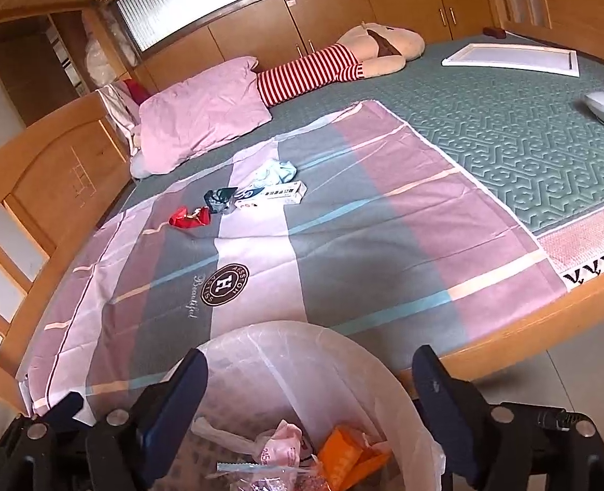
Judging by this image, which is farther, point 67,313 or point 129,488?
point 67,313

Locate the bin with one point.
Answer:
[312,450]

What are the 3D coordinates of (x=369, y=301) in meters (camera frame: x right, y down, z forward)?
(0.072, 0.060, 0.334)

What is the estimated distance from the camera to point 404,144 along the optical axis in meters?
0.552

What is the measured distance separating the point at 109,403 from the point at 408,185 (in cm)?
55.8

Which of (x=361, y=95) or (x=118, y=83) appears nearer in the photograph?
(x=361, y=95)

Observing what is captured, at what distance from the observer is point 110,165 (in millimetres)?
1068

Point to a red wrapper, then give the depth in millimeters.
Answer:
(187,217), 610 millimeters

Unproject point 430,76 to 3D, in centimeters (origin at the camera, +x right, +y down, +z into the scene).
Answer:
(39.4, -53.8, 84.2)

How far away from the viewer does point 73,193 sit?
0.845 metres

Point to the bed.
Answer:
(576,305)

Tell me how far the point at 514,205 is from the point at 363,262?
218 millimetres

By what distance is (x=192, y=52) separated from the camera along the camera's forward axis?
1.297m

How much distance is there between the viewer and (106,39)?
1124mm

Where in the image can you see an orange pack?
(348, 456)

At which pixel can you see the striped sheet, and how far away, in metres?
(317, 243), 0.437 metres

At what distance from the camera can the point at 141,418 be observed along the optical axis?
7.5 centimetres

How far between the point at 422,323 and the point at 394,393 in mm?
139

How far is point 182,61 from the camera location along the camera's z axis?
1.319 m

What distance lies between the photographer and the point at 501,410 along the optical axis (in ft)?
0.224

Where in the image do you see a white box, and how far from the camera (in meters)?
[270,196], 0.552 meters

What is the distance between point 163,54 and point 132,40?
0.237 meters

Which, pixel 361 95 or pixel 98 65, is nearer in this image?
pixel 361 95
